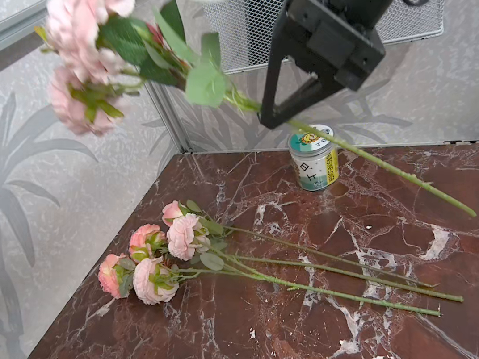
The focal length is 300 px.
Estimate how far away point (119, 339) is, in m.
0.501
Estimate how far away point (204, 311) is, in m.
0.483
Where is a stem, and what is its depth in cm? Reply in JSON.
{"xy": [251, 259], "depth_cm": 51.1}
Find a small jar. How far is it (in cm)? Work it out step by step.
Pixel: (313, 156)
Edges: (292, 163), (337, 158)
Span in the image = sqrt((337 - 292)**2 + (163 - 158)**2) = 45 px
Physical span ~ 8.1 cm
Depth = focal length * physical span / span in the image = 300 * 8.1 / 45 = 54.0 cm
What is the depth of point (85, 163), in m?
0.645
